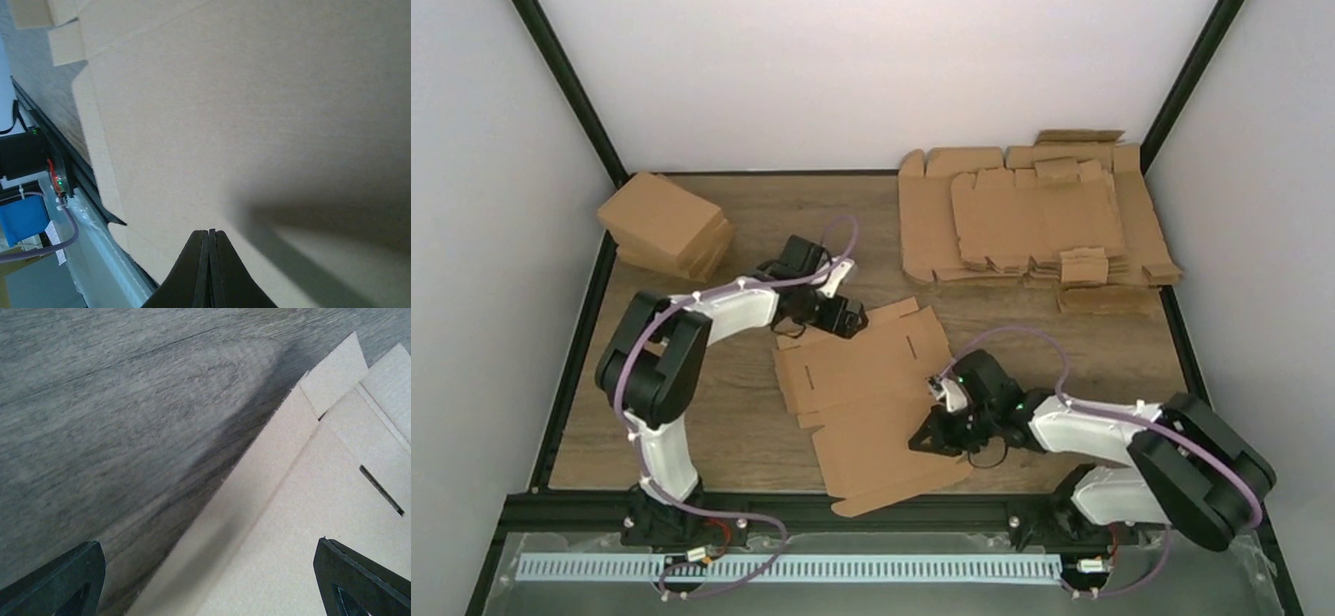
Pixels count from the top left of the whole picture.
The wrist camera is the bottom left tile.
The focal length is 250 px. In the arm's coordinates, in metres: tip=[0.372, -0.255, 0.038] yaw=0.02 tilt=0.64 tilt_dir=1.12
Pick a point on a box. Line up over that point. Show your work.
Box: pixel (309, 520)
Where the gripper would land: (197, 547)
Error right in the picture: about 0.070 m
Error up in the picture: about 0.008 m
Picture right, in the arm's axes = (cos(yaw), sin(yaw)) = (cos(0.02), sin(0.02)) = (1.000, 0.020)
Picture up, in the arm's axes = (-sin(yaw), cos(yaw)) = (-0.020, 1.000)
Move = error right * picture right + error up * picture up = 0.070 * (1.000, 0.020) + 0.008 * (-0.020, 1.000) = (0.070, 0.009) m
New position = tip + move = (0.372, -0.255) + (0.070, 0.009) = (0.442, -0.246) m
Length of the move = sqrt(0.070^2 + 0.009^2) = 0.071 m
Lined up to begin with (within 0.02 m)? 0.071 >= 0.02, so no
